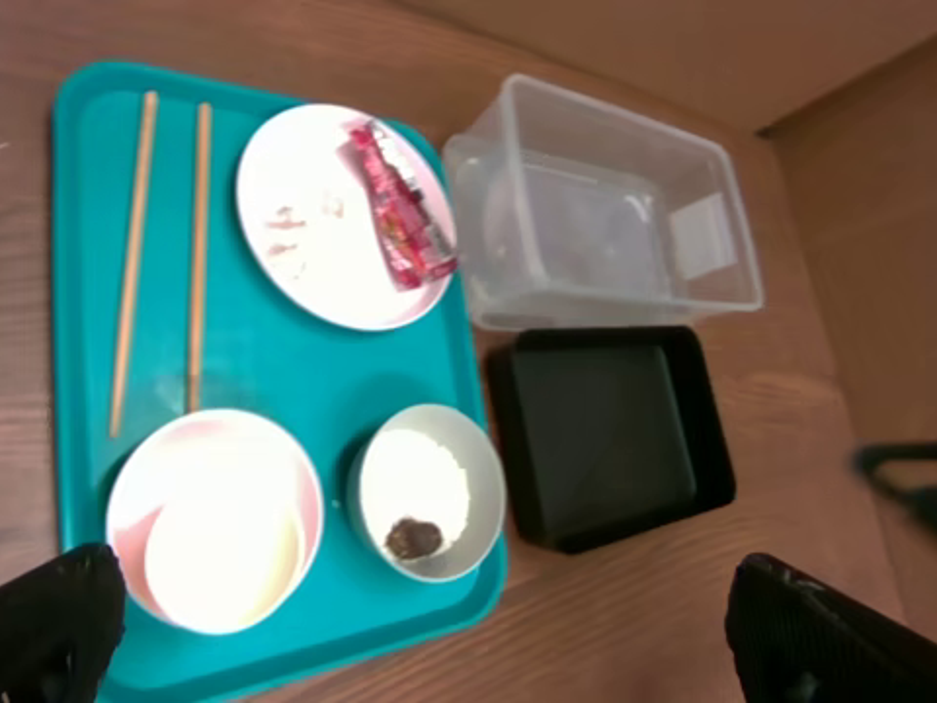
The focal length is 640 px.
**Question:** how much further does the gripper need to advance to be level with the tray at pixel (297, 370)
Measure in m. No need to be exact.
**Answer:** 0.33m.

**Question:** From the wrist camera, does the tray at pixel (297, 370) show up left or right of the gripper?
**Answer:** Left.

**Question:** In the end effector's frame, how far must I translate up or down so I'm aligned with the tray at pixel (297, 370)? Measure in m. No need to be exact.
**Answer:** 0.14m down.

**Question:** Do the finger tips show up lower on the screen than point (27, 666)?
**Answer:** No.

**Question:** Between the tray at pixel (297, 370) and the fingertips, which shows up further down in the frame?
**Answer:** The fingertips.

